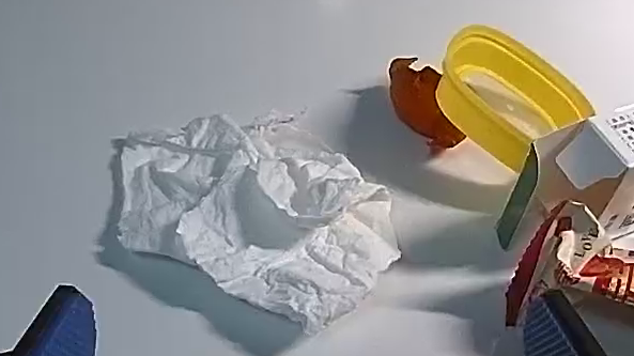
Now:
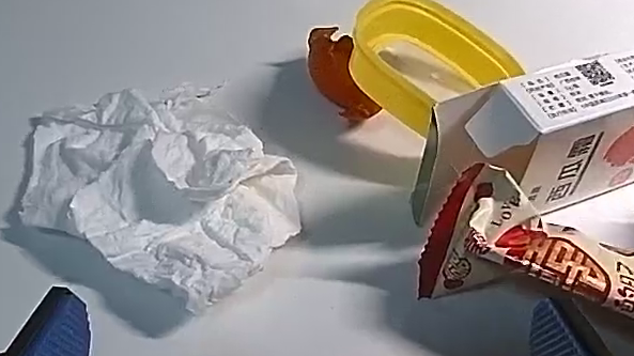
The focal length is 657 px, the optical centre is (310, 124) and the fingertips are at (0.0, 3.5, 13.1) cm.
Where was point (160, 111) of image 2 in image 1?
[253, 137]
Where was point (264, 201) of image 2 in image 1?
[365, 227]
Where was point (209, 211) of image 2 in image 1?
[313, 237]
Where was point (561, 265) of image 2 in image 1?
out of view
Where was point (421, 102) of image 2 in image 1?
[512, 135]
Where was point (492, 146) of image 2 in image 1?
[582, 180]
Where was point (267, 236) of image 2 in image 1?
[375, 262]
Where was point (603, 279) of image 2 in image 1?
out of view
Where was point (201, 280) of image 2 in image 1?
[318, 305]
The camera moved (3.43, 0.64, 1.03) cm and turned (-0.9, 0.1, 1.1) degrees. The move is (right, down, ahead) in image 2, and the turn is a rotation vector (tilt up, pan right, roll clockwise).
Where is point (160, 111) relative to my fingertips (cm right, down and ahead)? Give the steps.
In image 1: (253, 137)
Lens distortion: small
With the camera's turn undone = (253, 137) rotated by (0.9, -0.1, -1.1) degrees = (252, 128)
Shift in x = 252 - 160 = 92 px
Pixels from centre = 252 - 310 = -58 px
Depth = (focal length × move right - pixels from centre × move ahead) / shift = (657 × 3.43 - (-58) × 1.03) / 92 = (2253.51 - (-59.74)) / 92 = 2313.25 / 92 = 25.1 cm
Right of the camera = (x - centre x) × depth / focal length = (160 - 310) × 25.1 / 657 = -5.7 cm
Down from the camera = (y - centre y) × depth / focal length = (111 - 124) × 25.1 / 657 = -0.5 cm
Offset = (right, down, depth) - fingertips = (-5.7, -0.5, 25.1) - (0.0, 3.5, 13.1) = (-5.7, -4.0, 12.0) cm
Would the fingertips close on that exact spot? no
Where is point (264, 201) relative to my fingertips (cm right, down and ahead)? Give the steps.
In image 1: (365, 227)
Lens distortion: small
With the camera's turn undone = (365, 227) rotated by (0.9, -0.1, -1.1) degrees = (366, 215)
Shift in x = 366 - 264 = 102 px
Pixels from centre = 366 - 310 = 56 px
Depth = (focal length × move right - pixels from centre × move ahead) / shift = (657 × 3.43 - 56 × 1.03) / 102 = (2253.51 - 57.68) / 102 = 2195.83 / 102 = 21.5 cm
Right of the camera = (x - centre x) × depth / focal length = (264 - 310) × 21.5 / 657 = -1.5 cm
Down from the camera = (y - centre y) × depth / focal length = (201 - 124) × 21.5 / 657 = 2.5 cm
Offset = (right, down, depth) - fingertips = (-1.5, 2.5, 21.5) - (0.0, 3.5, 13.1) = (-1.5, -1.0, 8.4) cm
Would the fingertips close on that exact spot? no
